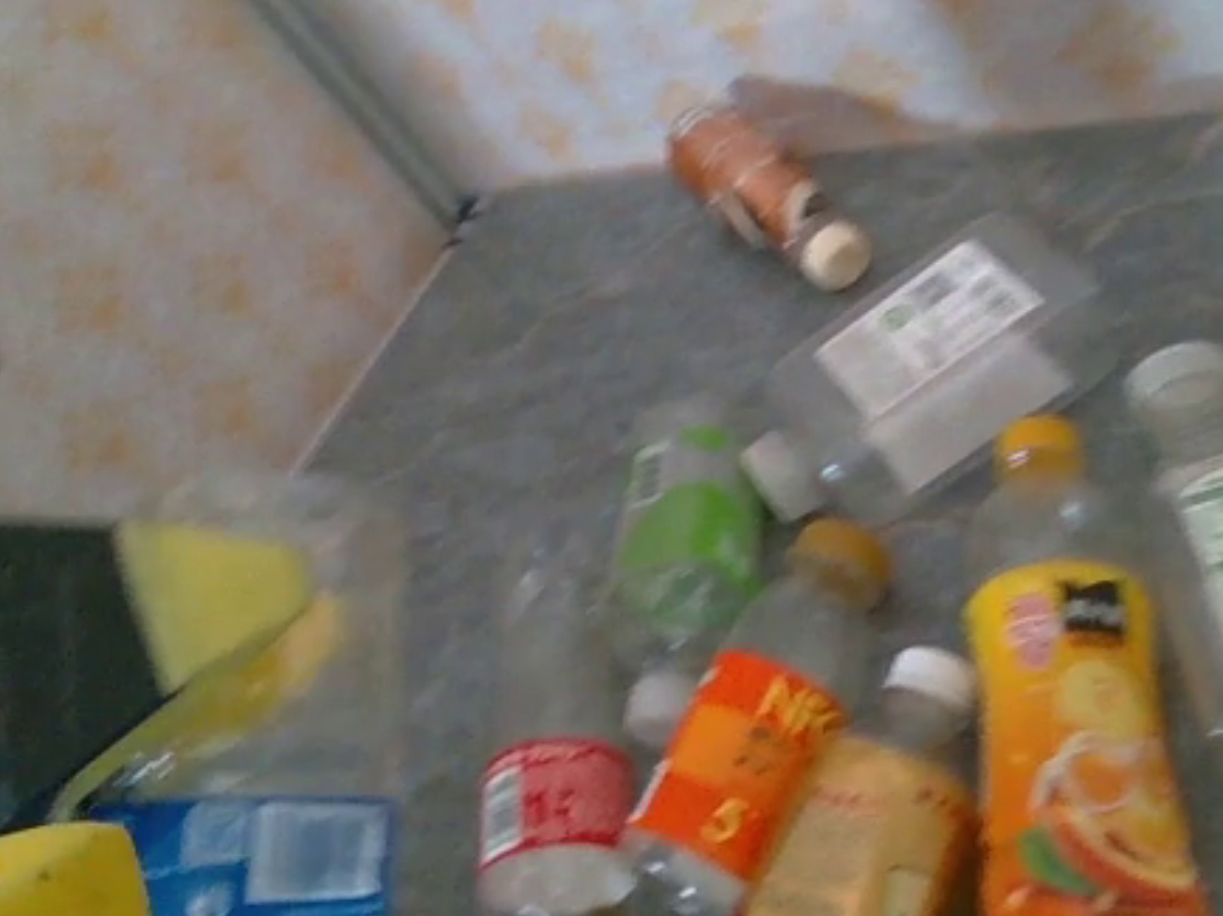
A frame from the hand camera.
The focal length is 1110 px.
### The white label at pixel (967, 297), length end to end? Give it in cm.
About 8.9 cm.

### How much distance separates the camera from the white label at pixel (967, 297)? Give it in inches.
About 18.9 in.

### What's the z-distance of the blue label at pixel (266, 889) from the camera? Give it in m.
About 0.230 m.

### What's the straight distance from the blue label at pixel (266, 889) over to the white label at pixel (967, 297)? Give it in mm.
About 364 mm.

